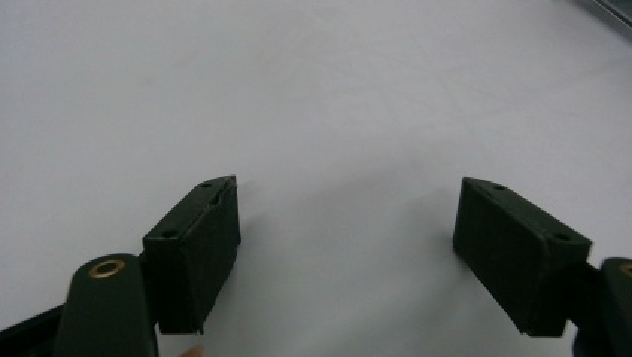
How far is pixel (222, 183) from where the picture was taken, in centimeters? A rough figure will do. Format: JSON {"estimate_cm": 12}
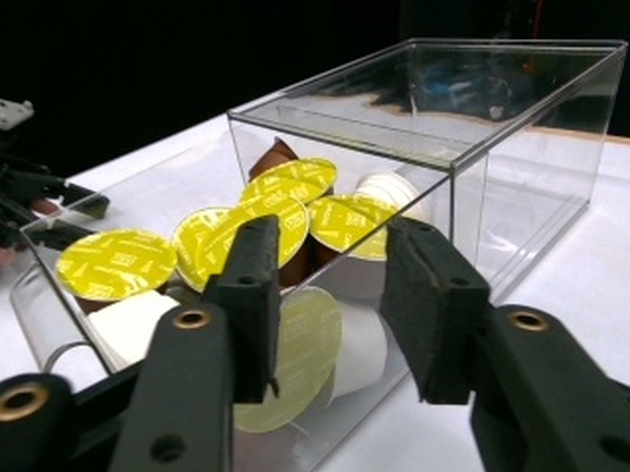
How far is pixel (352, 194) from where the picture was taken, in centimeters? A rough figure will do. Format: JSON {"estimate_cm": 21}
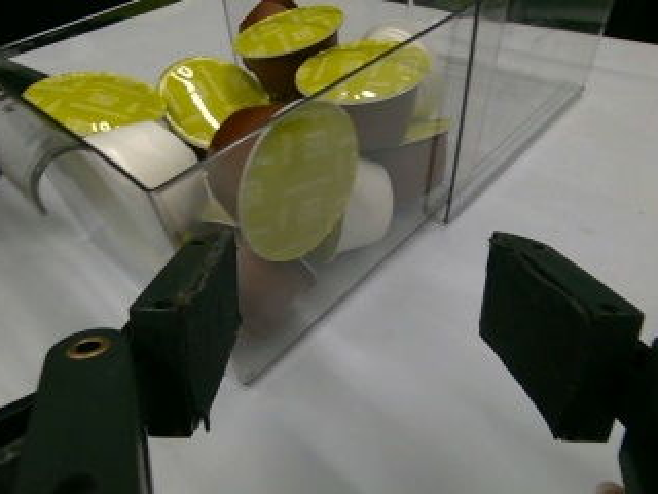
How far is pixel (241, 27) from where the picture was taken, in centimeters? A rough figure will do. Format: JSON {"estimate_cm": 24}
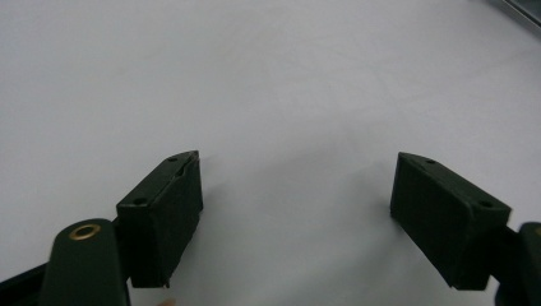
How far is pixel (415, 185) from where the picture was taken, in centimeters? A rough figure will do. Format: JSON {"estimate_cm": 11}
